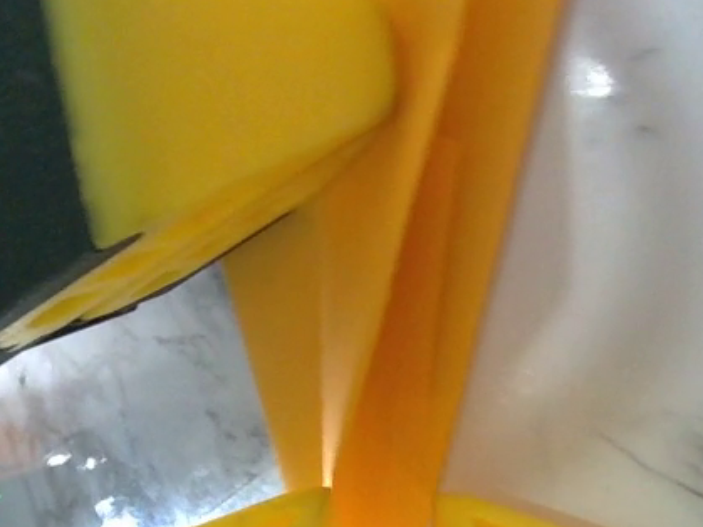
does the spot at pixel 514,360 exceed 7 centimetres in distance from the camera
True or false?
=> true
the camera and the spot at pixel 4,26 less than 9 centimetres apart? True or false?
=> true
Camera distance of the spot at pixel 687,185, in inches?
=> 2.7 inches
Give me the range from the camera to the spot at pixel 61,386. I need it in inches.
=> 9.0 inches
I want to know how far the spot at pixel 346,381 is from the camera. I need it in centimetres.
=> 10.7 centimetres
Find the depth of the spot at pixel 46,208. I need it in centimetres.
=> 6.6 centimetres
